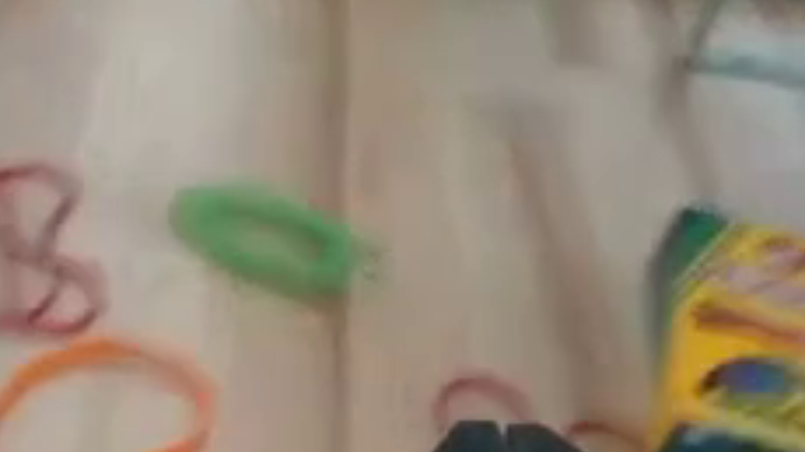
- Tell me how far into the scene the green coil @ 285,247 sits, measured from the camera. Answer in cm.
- 37.4 centimeters.
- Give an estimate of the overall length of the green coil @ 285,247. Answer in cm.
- 6.7 centimeters.
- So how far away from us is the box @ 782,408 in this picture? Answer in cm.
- 33.7 centimeters.
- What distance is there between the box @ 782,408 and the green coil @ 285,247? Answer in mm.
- 163 millimeters.
